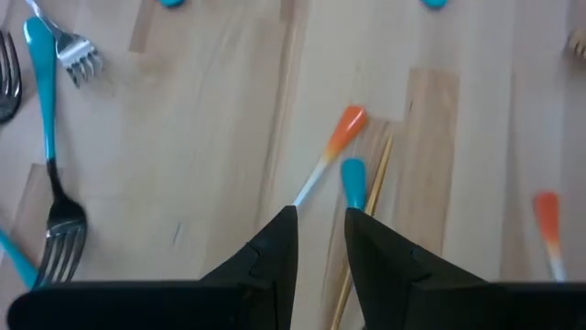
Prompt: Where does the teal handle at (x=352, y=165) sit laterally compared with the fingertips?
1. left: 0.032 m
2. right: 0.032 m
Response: 2

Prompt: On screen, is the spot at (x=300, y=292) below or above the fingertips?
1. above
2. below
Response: 2

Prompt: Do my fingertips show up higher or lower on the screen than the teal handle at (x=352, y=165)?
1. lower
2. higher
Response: 1

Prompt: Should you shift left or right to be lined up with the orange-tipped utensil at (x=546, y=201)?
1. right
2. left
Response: 1

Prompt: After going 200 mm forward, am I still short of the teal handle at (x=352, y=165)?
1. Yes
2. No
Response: 2

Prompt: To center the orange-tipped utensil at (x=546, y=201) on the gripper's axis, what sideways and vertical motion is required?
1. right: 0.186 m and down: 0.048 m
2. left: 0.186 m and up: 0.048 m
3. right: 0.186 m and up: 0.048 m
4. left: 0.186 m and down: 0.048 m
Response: 1

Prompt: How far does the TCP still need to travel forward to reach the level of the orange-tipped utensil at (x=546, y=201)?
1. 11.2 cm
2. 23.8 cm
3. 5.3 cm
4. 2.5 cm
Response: 1

